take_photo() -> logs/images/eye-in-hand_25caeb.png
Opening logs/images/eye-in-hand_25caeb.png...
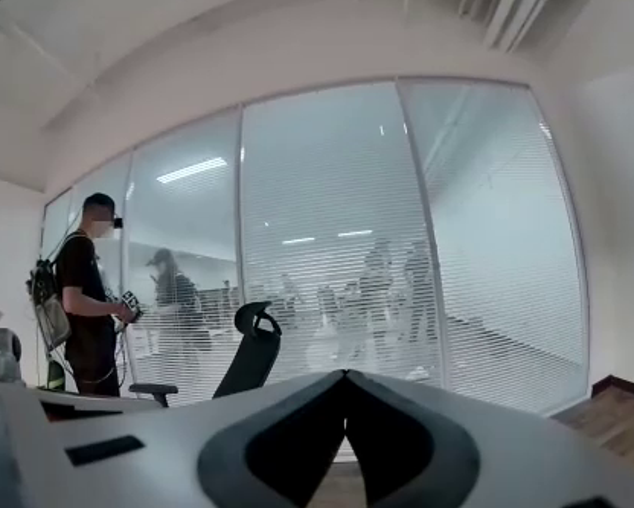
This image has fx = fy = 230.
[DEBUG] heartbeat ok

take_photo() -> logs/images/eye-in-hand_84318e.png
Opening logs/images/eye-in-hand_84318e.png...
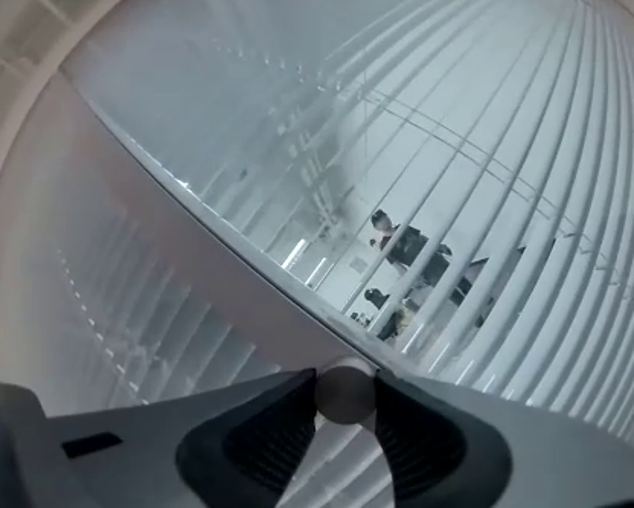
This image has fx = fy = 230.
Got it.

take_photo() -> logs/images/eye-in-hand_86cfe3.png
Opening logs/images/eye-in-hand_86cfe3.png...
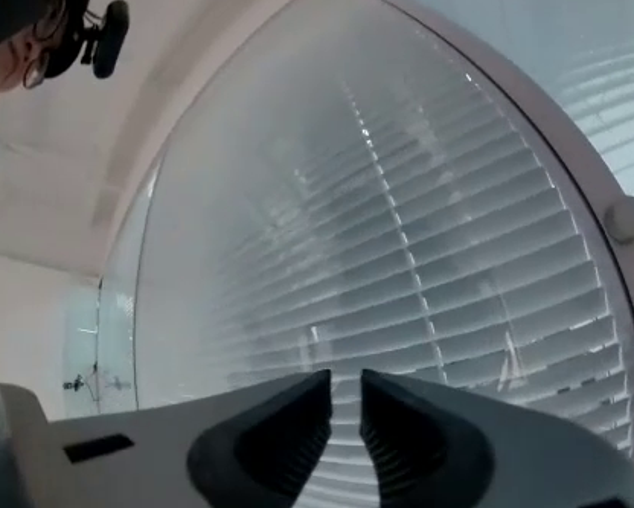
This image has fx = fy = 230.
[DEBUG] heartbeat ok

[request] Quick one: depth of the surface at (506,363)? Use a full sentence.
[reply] From where the picture was taken, the surface at (506,363) is about 0.133 m away.
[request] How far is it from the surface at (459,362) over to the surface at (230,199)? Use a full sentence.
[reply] The surface at (459,362) and the surface at (230,199) sit about 0.437 m from each other.
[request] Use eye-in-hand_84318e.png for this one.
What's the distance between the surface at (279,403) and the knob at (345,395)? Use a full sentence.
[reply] The segment joining the surface at (279,403) and the knob at (345,395) has a length of 0.036 m.
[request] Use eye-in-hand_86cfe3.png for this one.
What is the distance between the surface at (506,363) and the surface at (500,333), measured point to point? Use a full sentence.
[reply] The distance of the surface at (506,363) from the surface at (500,333) is about 0.025 m.
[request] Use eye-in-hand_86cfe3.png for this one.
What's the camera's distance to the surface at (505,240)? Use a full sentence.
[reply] By my estimate, the surface at (505,240) is 0.156 m from the camera.
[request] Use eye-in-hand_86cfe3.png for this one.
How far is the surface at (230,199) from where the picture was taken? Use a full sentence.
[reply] From where the picture was taken, the surface at (230,199) is about 0.429 m away.
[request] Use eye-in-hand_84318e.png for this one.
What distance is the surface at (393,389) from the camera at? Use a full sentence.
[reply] The camera depth at the surface at (393,389) is 0.081 m.
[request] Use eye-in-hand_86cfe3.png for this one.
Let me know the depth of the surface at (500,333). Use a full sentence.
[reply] The camera depth at the surface at (500,333) is 0.142 m.
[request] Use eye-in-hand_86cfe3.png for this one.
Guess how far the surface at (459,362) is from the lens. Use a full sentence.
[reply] The distance between the lens and the surface at (459,362) is 0.156 m.
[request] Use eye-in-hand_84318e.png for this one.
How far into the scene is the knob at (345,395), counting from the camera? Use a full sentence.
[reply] The knob at (345,395) is at a depth of 0.097 m.
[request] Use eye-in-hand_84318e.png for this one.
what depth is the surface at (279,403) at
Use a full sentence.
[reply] Seen from the camera, the surface at (279,403) lies at a depth of 0.077 m.
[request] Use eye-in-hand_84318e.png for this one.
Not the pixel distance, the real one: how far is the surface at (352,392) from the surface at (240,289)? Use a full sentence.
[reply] The Euclidean distance from the surface at (352,392) to the surface at (240,289) measures 0.082 m.
